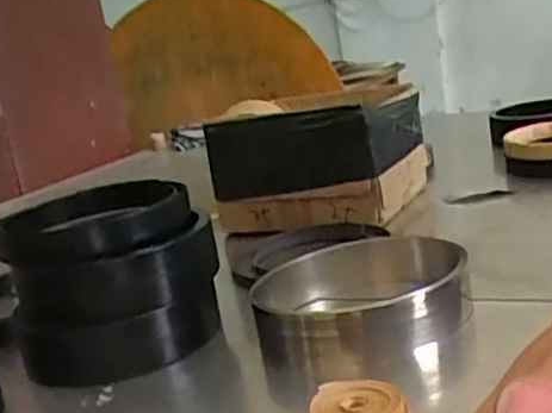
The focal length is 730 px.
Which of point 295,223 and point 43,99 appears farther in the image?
point 43,99

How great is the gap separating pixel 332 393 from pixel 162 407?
0.643 ft

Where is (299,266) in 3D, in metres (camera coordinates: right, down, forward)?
(0.023, 0.057, 0.690)

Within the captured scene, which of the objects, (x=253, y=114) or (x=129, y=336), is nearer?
(x=129, y=336)

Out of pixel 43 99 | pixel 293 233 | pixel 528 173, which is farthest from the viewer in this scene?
pixel 43 99

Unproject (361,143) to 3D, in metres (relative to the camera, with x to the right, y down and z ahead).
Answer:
(0.106, -0.078, 0.895)

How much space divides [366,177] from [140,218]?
35.3cm

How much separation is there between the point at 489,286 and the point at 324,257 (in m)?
0.156

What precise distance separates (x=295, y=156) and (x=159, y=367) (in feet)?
1.340

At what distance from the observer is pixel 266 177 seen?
1.014 metres

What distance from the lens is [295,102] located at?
49.12 inches

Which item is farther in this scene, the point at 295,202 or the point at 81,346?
the point at 295,202

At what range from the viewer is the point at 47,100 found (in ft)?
5.728

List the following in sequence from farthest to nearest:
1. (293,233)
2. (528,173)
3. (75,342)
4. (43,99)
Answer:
1. (43,99)
2. (528,173)
3. (293,233)
4. (75,342)

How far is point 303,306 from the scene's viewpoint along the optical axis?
702mm

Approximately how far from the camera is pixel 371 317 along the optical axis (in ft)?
1.848

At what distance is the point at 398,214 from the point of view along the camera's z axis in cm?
96.7

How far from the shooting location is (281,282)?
2.261ft

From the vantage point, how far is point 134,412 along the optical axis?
1.908 feet

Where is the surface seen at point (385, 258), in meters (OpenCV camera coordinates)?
(0.108, 0.052, 0.711)

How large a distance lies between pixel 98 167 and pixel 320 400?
1607mm

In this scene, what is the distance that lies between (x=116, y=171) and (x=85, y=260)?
4.444 ft

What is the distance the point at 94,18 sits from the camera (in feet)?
6.511
